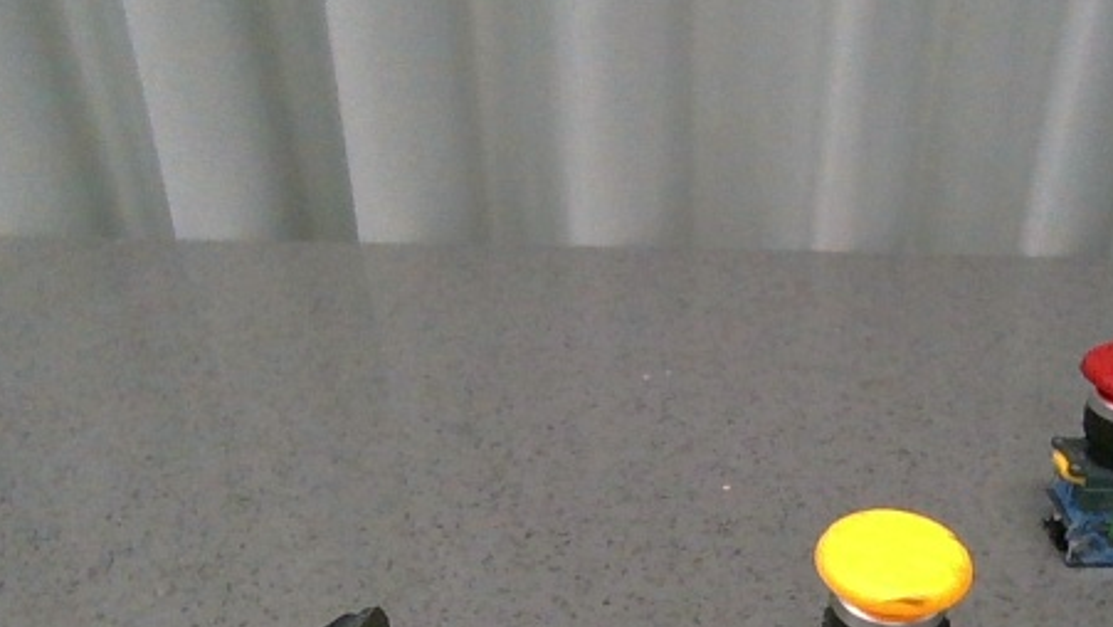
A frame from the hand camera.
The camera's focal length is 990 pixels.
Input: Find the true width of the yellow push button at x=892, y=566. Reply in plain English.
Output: About 38 mm.
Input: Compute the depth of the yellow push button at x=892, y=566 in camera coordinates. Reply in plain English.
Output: Depth: 243 mm.
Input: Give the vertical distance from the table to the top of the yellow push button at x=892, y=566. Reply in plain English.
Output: Its top is 75 mm up.
